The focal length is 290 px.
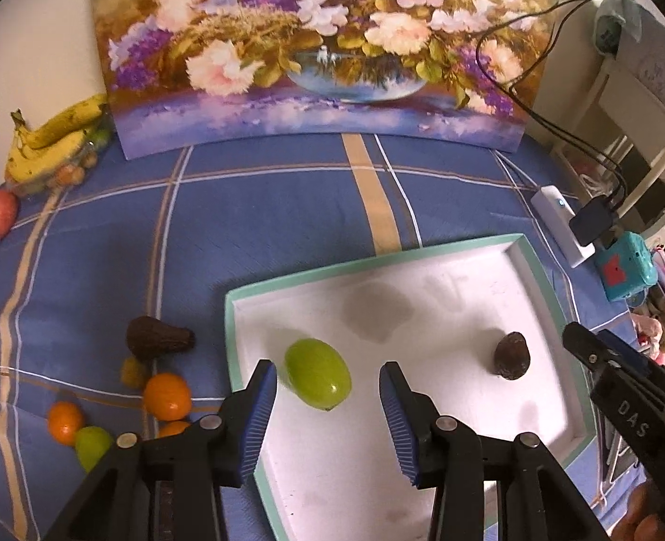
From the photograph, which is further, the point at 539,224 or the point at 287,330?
the point at 539,224

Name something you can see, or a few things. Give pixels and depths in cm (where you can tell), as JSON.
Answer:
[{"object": "green mango", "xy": [318, 380], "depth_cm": 16.3}, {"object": "dark brown avocado", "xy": [513, 355], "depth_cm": 18.7}, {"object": "flower painting", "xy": [320, 53], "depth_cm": 25.1}, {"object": "green fruit", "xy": [92, 445]}]

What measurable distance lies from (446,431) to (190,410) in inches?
7.08

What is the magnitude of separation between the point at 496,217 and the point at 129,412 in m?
0.407

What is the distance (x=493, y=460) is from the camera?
58 mm

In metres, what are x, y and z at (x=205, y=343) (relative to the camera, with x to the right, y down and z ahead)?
(-0.095, 0.054, 0.198)

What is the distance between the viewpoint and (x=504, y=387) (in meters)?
0.201

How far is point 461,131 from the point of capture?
34.3 centimetres

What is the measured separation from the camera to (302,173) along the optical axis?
0.287 m

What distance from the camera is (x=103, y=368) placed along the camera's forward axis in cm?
17.4

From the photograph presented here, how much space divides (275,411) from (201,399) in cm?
5.5

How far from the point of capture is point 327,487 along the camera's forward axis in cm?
15.7

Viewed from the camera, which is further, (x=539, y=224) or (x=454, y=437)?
(x=539, y=224)

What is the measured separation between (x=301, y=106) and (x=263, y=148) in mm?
67

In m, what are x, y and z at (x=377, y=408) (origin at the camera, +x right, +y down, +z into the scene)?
(0.033, 0.098, 0.188)

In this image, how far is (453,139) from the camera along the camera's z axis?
1.160ft

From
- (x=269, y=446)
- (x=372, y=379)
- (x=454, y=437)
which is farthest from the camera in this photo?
(x=372, y=379)

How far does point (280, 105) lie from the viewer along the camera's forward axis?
0.293m
